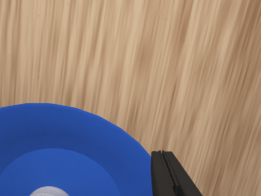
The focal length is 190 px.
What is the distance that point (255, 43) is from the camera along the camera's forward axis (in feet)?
0.540

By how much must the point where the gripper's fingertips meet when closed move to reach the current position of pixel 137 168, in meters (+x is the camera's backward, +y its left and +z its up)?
(-0.061, 0.011, -0.028)

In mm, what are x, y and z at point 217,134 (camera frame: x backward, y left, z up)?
(-181, -83, -35)

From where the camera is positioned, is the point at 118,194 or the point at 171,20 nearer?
the point at 171,20

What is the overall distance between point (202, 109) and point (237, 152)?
0.187 feet

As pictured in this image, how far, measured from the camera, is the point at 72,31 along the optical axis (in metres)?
0.165

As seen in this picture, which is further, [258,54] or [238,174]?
[238,174]

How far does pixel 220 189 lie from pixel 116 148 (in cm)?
11.8

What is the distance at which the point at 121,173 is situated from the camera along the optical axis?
0.595 ft

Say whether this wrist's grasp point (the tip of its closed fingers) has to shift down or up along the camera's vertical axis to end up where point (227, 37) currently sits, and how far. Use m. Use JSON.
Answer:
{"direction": "up", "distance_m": 0.088}

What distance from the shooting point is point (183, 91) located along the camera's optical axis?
17.4 cm

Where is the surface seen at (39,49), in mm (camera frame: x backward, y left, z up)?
(-168, 81, 44)

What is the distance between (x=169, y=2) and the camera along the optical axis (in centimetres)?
15.9

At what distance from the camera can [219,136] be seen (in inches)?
7.15

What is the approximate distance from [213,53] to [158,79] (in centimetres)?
5.4

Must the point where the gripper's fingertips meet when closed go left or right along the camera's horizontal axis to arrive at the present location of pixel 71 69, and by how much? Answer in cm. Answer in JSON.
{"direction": "left", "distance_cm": 7.1}

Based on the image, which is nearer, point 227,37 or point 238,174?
point 227,37

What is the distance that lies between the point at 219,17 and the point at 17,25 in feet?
0.574

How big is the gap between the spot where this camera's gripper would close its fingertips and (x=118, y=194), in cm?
10.6

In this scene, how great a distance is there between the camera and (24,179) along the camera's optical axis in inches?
7.43

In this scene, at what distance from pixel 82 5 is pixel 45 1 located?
0.031 meters

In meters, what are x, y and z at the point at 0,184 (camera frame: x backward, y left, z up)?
(-0.190, 0.132, -0.087)

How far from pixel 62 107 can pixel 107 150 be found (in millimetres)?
57

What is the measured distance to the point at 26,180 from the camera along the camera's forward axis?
189mm

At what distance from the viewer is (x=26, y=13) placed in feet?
0.532
